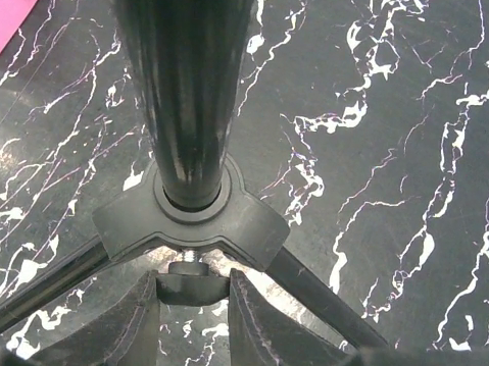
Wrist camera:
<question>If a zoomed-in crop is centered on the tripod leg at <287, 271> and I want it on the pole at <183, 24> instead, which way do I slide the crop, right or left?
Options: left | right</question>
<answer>left</answer>
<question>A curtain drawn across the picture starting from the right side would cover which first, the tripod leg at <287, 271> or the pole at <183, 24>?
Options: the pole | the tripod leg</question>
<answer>the tripod leg</answer>
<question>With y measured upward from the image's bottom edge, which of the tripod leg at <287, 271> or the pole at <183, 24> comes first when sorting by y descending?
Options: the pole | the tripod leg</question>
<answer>the pole</answer>
